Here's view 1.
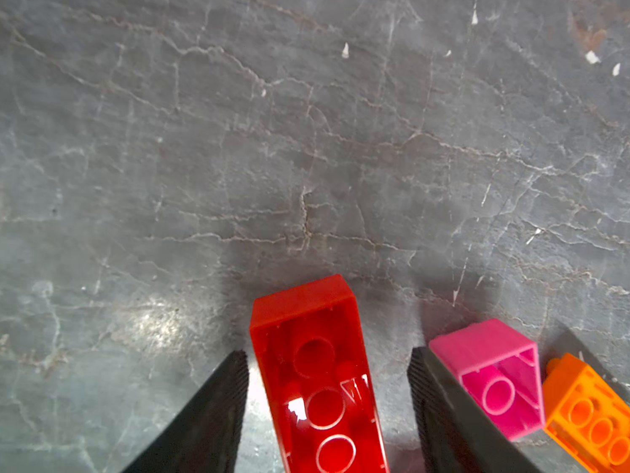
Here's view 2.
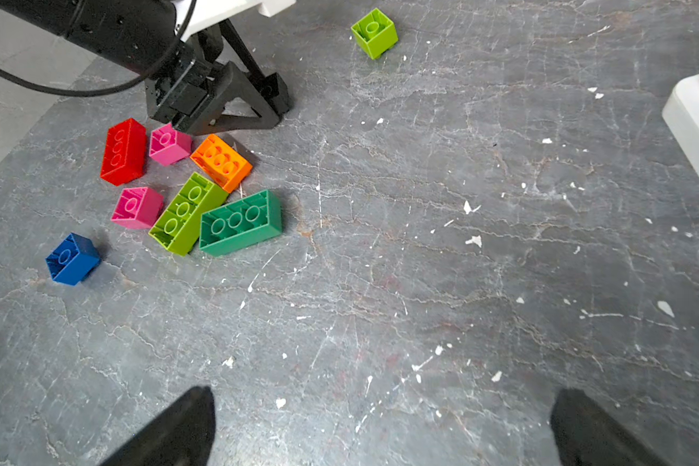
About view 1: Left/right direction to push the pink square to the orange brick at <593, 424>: right.
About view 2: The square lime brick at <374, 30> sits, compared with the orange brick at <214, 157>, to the right in the photo.
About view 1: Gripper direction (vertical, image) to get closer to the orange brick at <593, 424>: down.
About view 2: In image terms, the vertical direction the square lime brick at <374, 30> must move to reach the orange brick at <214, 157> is down.
